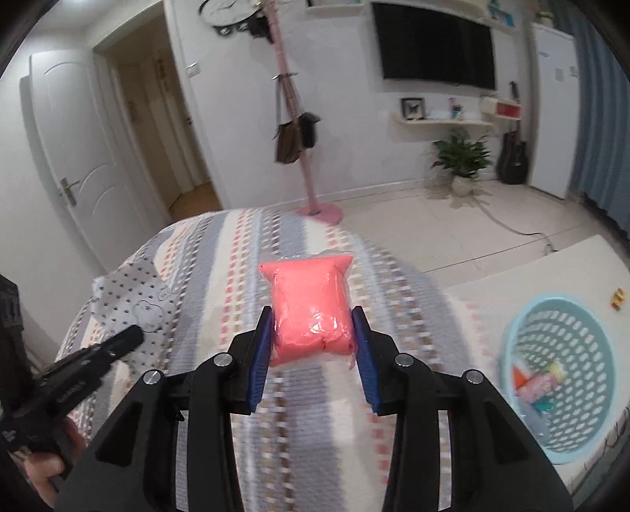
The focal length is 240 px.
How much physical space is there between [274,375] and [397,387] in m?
0.14

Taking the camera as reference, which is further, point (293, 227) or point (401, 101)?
point (401, 101)

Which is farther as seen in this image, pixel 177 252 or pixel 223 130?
pixel 223 130

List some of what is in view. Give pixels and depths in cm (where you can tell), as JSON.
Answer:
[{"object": "pink plastic packet", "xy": [311, 303], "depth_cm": 11.0}, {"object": "guitar", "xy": [514, 154]}, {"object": "pink coat stand", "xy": [307, 179], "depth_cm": 154.4}, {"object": "wall television", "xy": [433, 51]}, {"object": "white door", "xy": [75, 158]}, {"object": "light blue plastic basket", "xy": [512, 343]}]

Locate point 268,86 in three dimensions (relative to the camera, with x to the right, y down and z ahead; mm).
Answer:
(-305, -1119, 1294)

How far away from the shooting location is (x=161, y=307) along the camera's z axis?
0.19 meters

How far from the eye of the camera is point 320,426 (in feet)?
0.47

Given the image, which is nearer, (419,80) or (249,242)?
(249,242)

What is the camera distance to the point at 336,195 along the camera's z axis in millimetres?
1865

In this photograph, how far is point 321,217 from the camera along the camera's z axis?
1.69m

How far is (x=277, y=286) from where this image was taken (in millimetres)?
119

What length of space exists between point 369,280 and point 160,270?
291 millimetres

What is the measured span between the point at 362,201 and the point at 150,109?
2866 mm

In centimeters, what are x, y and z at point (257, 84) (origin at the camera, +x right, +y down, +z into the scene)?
(-38.2, -113.3, 128.0)

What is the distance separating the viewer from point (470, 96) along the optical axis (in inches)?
52.95

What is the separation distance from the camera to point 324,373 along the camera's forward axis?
174 millimetres

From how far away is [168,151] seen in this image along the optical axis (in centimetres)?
257.9

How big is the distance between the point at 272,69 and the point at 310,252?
1560 mm
